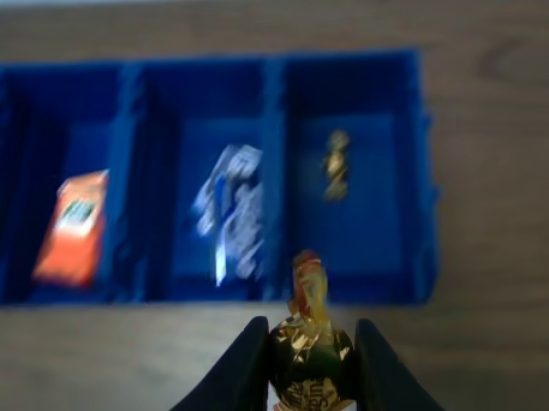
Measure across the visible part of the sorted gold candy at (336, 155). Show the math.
Real size ~ 6.1 cm
Opposite edges: (335, 200), (337, 130)
Size in pixels = sqrt((337 - 335)**2 + (200 - 130)**2) = 70 px
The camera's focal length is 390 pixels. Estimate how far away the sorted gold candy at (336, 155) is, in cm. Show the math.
Depth = focal length * real size / size in pixels = 390 * 6.1 / 70 = 34.0 cm
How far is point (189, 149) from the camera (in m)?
0.337
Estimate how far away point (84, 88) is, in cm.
29.4
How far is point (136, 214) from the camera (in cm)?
26.0
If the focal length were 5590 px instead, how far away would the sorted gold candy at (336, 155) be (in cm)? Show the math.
Depth = focal length * real size / size in pixels = 5590 * 6.1 / 70 = 487.1 cm
